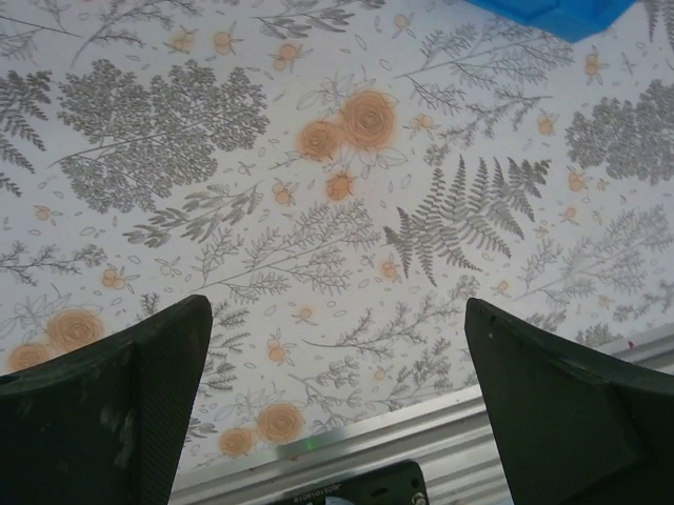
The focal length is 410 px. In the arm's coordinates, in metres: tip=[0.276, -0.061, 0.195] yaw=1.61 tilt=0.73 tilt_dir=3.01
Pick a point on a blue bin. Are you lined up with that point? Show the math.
Blue bin: pixel (572, 20)
Going straight down, the gripper lands at: (302, 241)
Error right in the image ≈ 0.185 m
Error up in the image ≈ 0.158 m
Image right, in the arm's axes = (cos(yaw), sin(yaw)) = (cos(1.61), sin(1.61)) = (-0.039, 0.999)
Image up, in the arm's axes = (-sin(yaw), cos(yaw)) = (-0.999, -0.039)
Move = error right × image right + error up × image up = 0.185 × (-0.039, 0.999) + 0.158 × (-0.999, -0.039) = (-0.165, 0.179) m
Target = tip + move = (0.276, -0.061) + (-0.165, 0.179) = (0.111, 0.118) m
Length of the move = √((-0.165)² + 0.179²) = 0.243 m
Lined up (within 0.02 m)? 0.243 ≥ 0.02, so no
